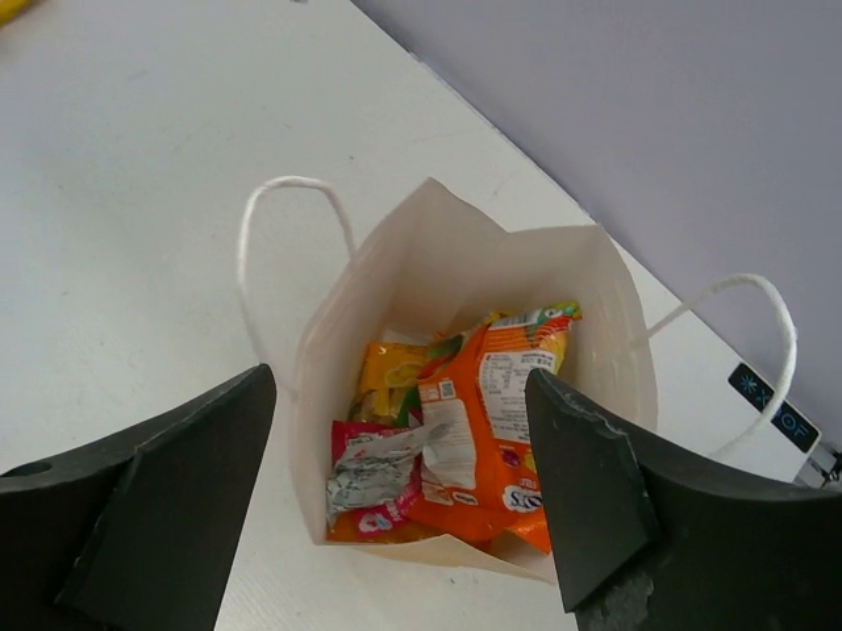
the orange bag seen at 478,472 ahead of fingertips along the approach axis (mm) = 58
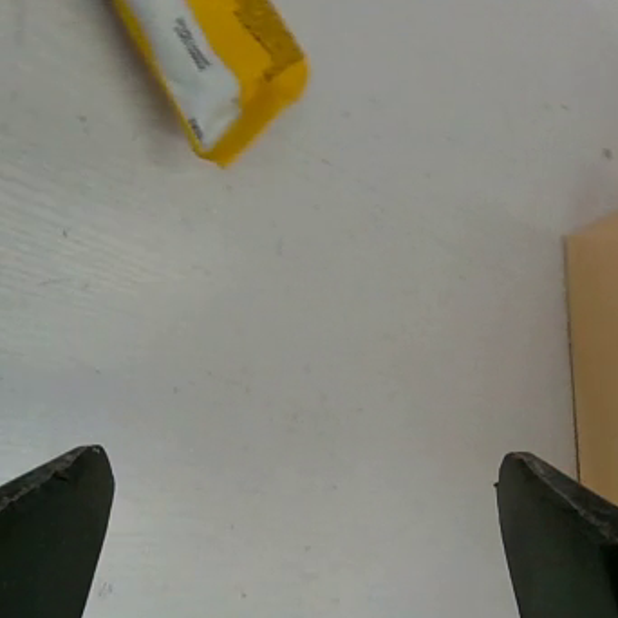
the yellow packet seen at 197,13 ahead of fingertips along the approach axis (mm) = 149
